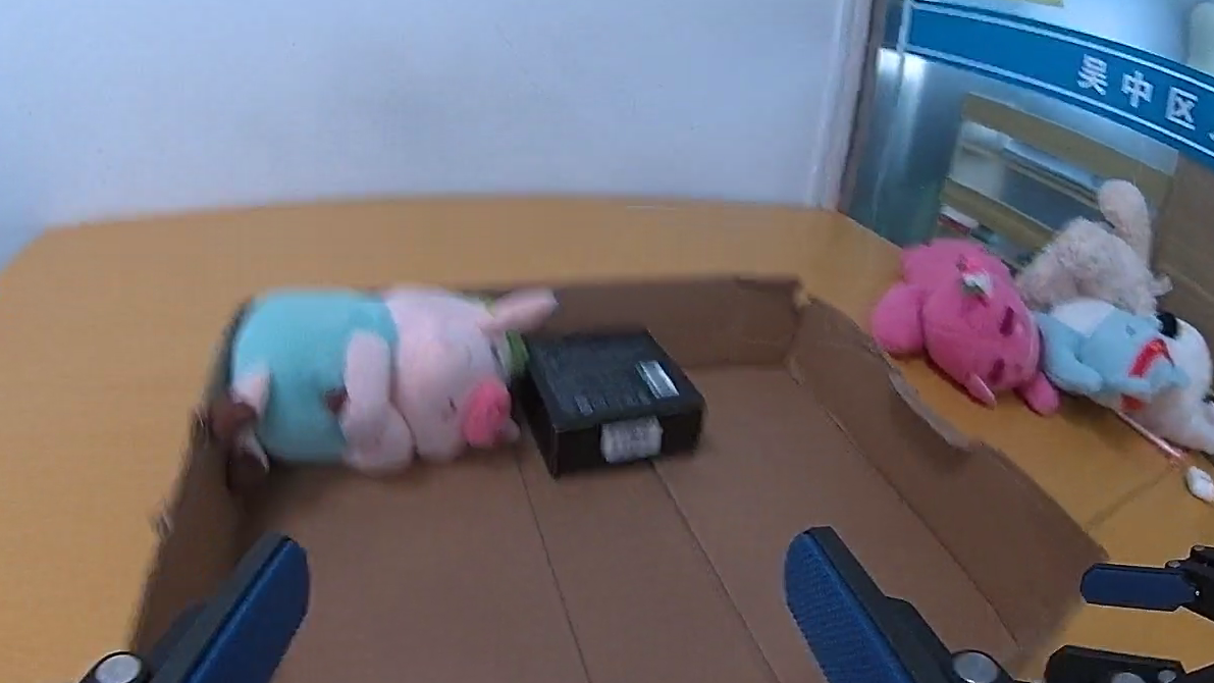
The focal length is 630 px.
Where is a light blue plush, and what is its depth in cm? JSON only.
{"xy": [292, 337], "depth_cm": 31.8}
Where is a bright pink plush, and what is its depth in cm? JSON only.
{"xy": [960, 310], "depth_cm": 50.6}
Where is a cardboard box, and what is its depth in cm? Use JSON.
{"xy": [530, 674], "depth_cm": 26.1}
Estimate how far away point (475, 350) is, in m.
0.357
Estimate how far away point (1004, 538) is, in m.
0.294
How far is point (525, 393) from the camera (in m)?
0.415
